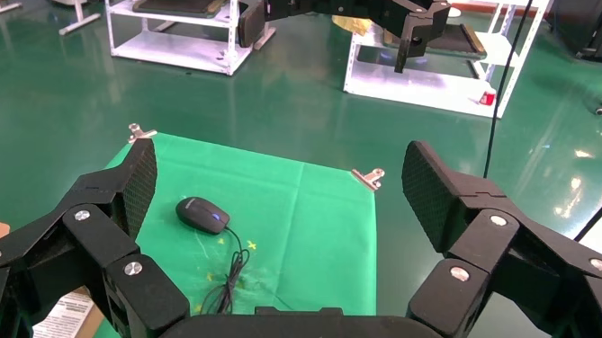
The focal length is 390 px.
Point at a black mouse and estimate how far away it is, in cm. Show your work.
Pixel: (200, 213)
Endpoints: (178, 203), (224, 226)
Size in the image = √((224 − 178)² + (226 − 203)²) = 51 px
Actual size ≈ 9.2 cm
Depth = focal length × actual size ÷ size in the image = 390 × 9.2 ÷ 51 = 70.4 cm
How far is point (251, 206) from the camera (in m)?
0.761
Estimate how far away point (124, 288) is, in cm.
8.1
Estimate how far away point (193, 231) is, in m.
0.702
